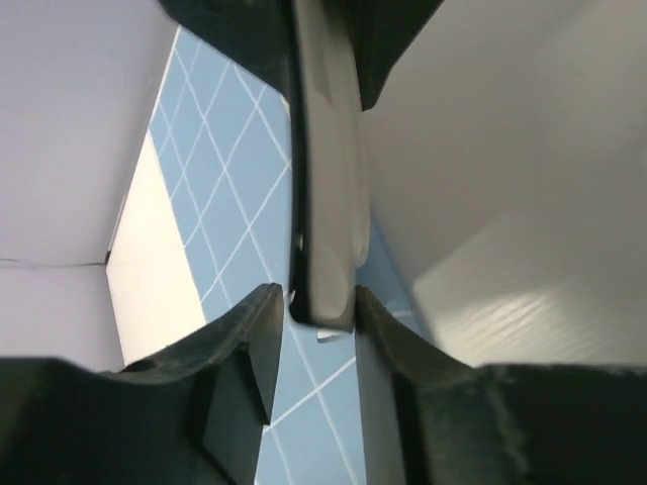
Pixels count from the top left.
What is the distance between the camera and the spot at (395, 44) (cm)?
10.2 centimetres
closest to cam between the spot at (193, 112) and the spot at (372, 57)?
the spot at (372, 57)
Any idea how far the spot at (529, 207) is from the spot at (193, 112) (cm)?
42.1 centimetres
